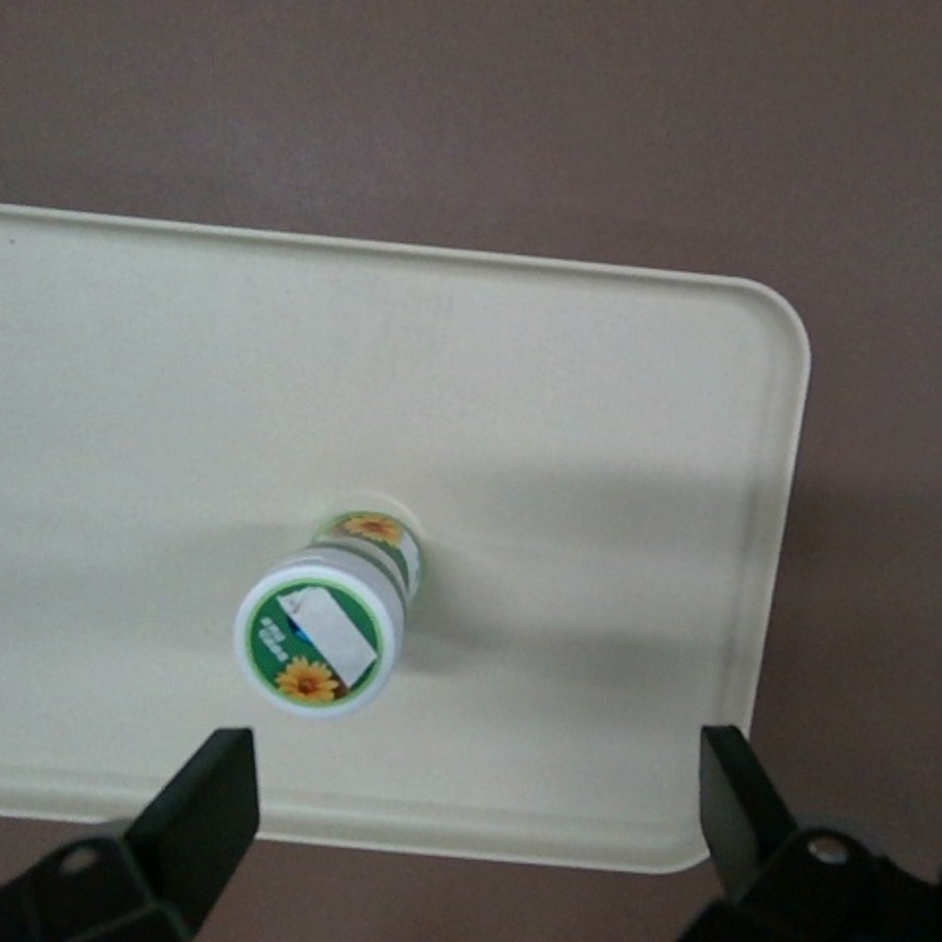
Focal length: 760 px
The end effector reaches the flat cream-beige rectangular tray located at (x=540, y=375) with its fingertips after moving one centimetre right, seven centimetres up and seventeen centimetres forward.
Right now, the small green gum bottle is ten centimetres from the gripper tips.
